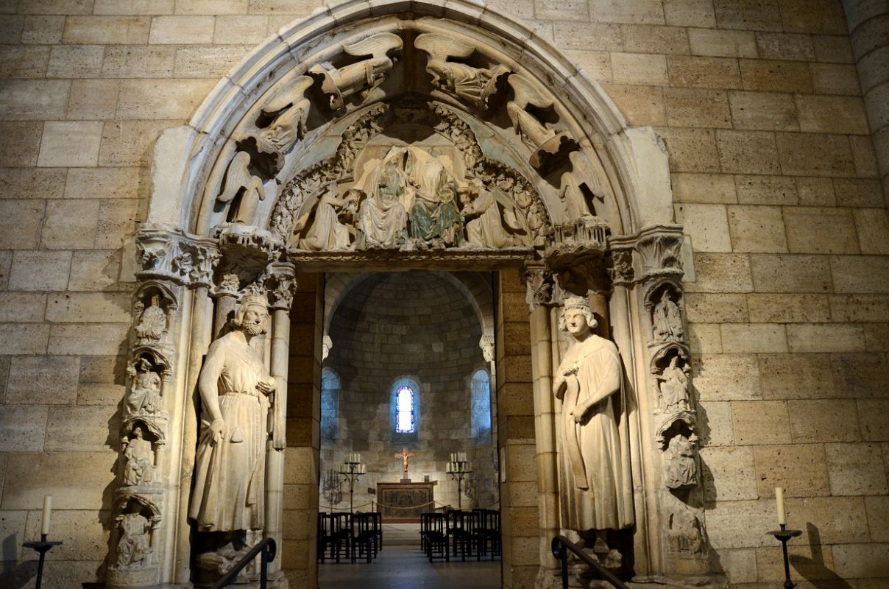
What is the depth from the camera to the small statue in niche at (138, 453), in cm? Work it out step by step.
Edges: (138, 426), (137, 485)
Real span across the view ~ 33.7 cm
Span in pixels = sqrt((138 - 137)**2 + (485 - 426)**2) = 59 px
Focal length ~ 730 px
Distance from the camera = focal length * real span / span in pixels = 730 * 33.7 / 59 = 417.0 cm
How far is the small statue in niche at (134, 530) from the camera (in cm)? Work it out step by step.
Edges: (133, 500), (132, 566)
Real span across the view ~ 37.2 cm
Span in pixels = sqrt((133 - 132)**2 + (566 - 500)**2) = 66 px
Distance from the camera = focal length * real span / span in pixels = 730 * 37.2 / 66 = 411.5 cm
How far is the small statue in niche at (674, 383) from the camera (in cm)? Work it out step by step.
Edges: (673, 356), (678, 410)
Real span across the view ~ 33.7 cm
Span in pixels = sqrt((678 - 673)**2 + (410 - 356)**2) = 54 px
Distance from the camera = focal length * real span / span in pixels = 730 * 33.7 / 54 = 455.6 cm
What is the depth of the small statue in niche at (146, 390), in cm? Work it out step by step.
Edges: (143, 357), (143, 415)
Real span across the view ~ 34.2 cm
Span in pixels = 415 - 357 = 58 px
Distance from the camera = focal length * real span / span in pixels = 730 * 34.2 / 58 = 430.4 cm
